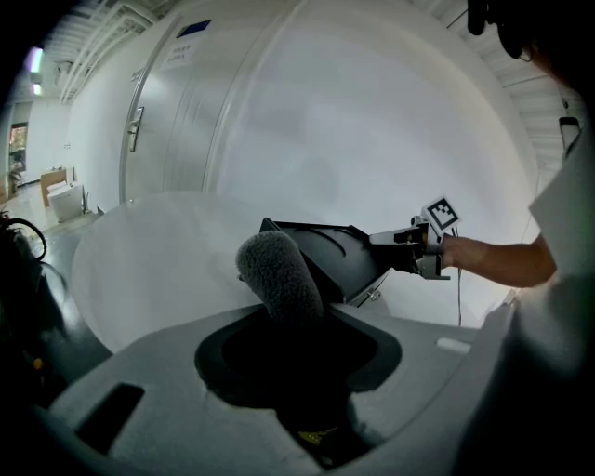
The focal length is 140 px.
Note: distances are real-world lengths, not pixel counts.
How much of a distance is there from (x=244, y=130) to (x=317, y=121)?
1.083 feet

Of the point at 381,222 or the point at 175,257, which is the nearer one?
the point at 175,257

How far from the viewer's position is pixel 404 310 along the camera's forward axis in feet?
0.958

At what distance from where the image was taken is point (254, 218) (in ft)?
1.333

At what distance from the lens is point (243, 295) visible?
17.1 centimetres

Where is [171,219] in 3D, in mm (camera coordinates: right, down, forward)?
(-271, -35, 239)

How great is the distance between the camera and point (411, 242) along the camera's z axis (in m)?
0.242

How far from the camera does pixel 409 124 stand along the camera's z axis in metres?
0.438

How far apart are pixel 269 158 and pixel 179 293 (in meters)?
0.598

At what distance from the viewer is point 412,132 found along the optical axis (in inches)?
17.72

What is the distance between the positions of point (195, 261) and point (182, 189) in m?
0.772

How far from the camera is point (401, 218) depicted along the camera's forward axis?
0.585 m

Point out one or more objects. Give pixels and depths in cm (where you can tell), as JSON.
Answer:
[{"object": "grey fuzzy cloth", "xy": [279, 276], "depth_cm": 9.0}, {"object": "box", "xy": [326, 253]}]

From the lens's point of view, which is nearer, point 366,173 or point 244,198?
point 366,173

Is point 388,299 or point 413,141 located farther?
point 413,141

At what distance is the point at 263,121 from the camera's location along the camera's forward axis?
0.508 meters

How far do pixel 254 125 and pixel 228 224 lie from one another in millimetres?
509

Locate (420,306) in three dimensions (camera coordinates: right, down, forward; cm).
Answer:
(38.4, 22.2, 33.0)
